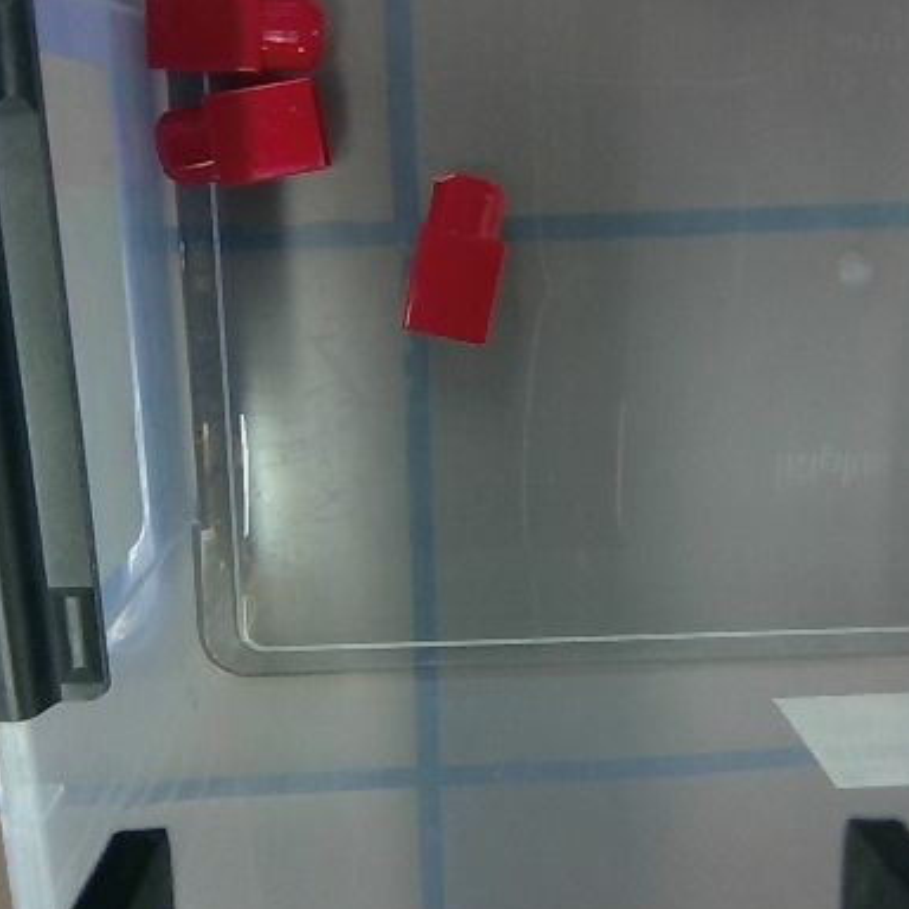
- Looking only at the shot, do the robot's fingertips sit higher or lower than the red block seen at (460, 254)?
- Lower
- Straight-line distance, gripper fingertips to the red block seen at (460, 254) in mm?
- About 255 millimeters
